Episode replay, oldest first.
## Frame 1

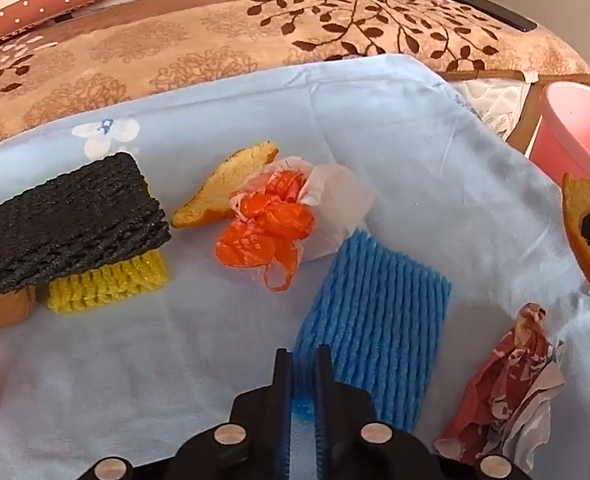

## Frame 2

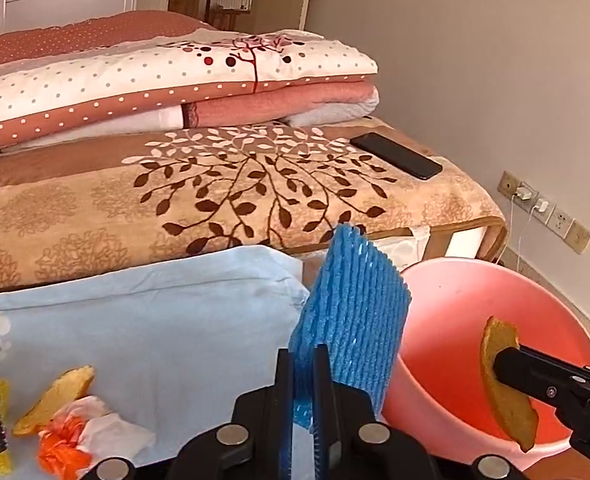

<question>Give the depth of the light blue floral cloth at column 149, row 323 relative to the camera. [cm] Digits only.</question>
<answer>29.0</answer>
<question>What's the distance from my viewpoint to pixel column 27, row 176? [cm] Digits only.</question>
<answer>42.4</answer>
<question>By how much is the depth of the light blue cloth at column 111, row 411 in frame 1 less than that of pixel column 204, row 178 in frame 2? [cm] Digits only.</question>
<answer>33.7</answer>
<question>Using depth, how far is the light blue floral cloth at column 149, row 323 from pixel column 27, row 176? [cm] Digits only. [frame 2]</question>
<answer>31.6</answer>
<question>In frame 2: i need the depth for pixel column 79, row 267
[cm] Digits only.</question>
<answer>34.9</answer>
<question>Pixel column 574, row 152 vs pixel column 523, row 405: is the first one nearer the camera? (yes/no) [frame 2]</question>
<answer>no</answer>
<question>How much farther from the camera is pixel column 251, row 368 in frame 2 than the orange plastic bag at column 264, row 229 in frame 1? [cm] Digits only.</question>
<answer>12.1</answer>
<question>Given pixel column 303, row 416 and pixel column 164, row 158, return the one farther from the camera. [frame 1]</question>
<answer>pixel column 164, row 158</answer>
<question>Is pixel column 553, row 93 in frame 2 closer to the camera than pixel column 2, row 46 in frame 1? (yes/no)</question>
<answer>no</answer>
